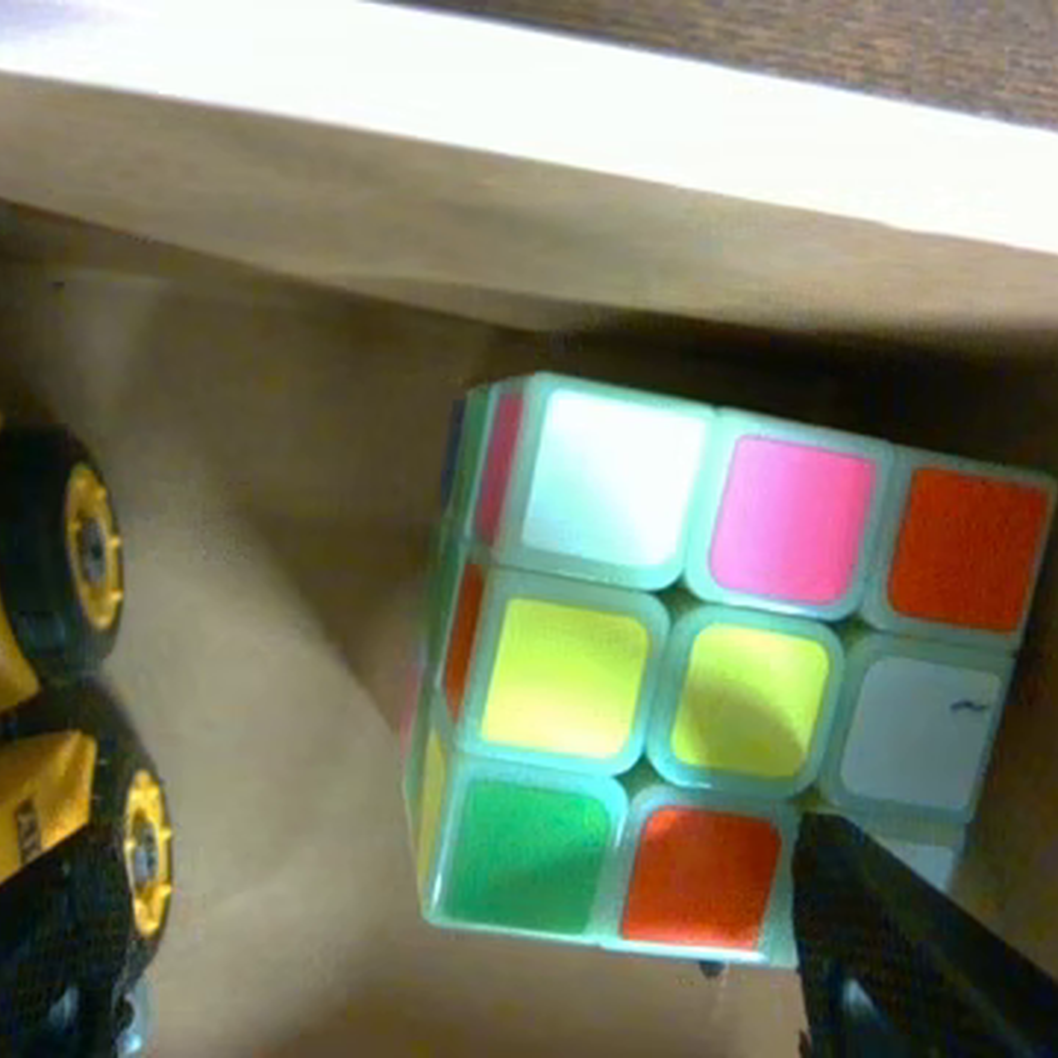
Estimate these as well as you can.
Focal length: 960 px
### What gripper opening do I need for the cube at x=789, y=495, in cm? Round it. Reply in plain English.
From the image, the width of the cube at x=789, y=495 is estimated at 2 cm.

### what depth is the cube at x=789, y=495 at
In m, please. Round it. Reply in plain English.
Looking through the camera, the cube at x=789, y=495 is about 0.10 m away.

